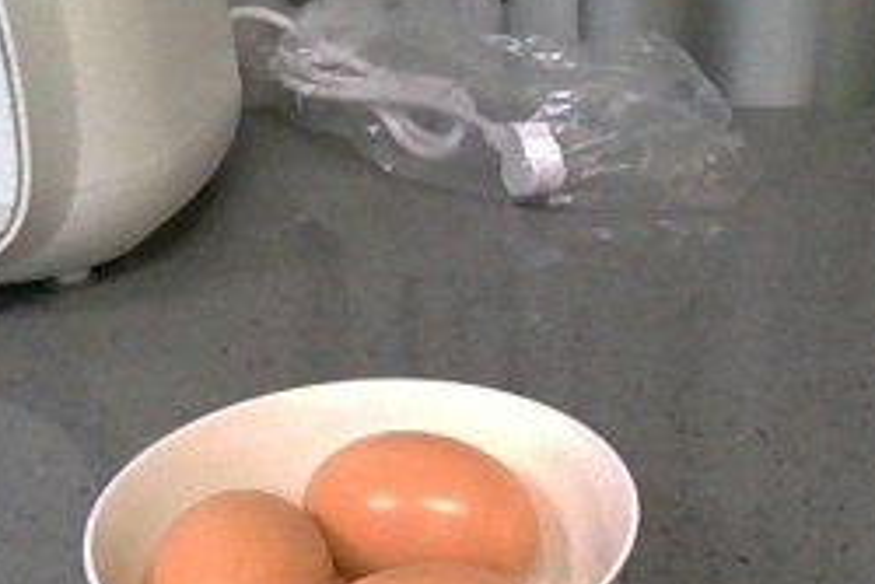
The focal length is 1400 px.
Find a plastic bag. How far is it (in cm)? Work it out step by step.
Pixel: (600, 124)
Edge pixels: (473, 191), (508, 37)
Size in pixels = sqrt((508 - 473)**2 + (191 - 37)**2) = 158 px
True size ~ 7.0 cm
Depth = focal length * true size / size in pixels = 1400 * 7.0 / 158 = 62.0 cm
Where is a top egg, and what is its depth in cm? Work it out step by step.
Pixel: (400, 498)
Edge pixels: (306, 503), (533, 503)
Size in pixels = 533 - 306 = 227 px
True size ~ 5.2 cm
Depth = focal length * true size / size in pixels = 1400 * 5.2 / 227 = 32.1 cm
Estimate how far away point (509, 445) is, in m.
0.336
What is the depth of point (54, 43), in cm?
44.7
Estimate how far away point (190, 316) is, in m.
0.501
